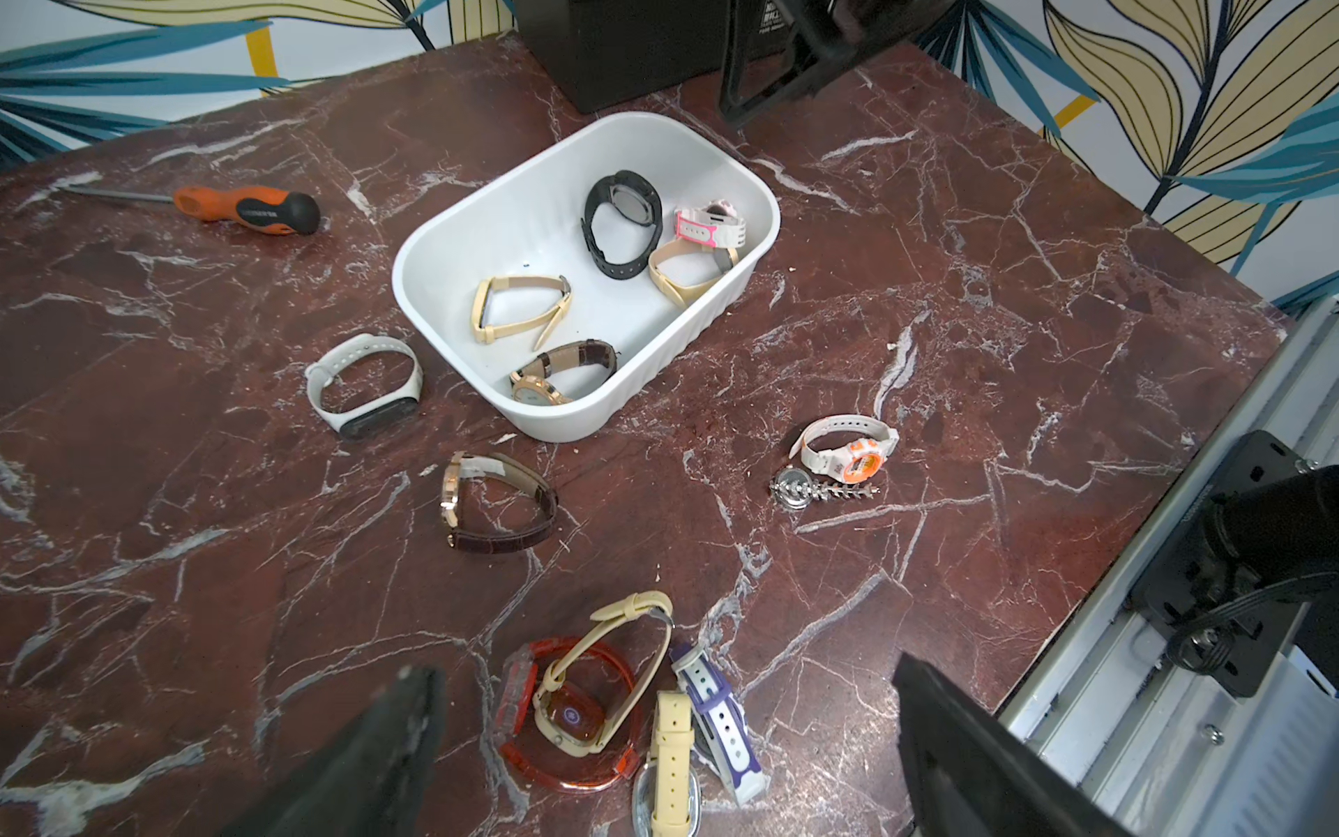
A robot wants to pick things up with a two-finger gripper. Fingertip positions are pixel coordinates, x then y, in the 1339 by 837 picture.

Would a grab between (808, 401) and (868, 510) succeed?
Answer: Yes

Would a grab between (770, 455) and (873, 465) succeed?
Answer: No

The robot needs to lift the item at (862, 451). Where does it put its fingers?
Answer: [[803, 414], [856, 499]]

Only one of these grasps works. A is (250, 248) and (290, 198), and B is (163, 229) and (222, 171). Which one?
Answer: A

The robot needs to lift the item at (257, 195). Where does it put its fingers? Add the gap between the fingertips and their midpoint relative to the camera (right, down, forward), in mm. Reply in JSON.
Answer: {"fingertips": [[288, 259], [335, 197]], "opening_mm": 65, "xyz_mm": [-275, -138, 362]}

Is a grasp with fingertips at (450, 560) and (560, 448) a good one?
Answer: No

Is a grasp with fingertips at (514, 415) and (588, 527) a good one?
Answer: No

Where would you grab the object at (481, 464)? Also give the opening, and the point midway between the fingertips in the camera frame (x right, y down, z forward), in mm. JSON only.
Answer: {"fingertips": [[443, 465], [550, 561]], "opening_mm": 89, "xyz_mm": [-104, 53, 281]}

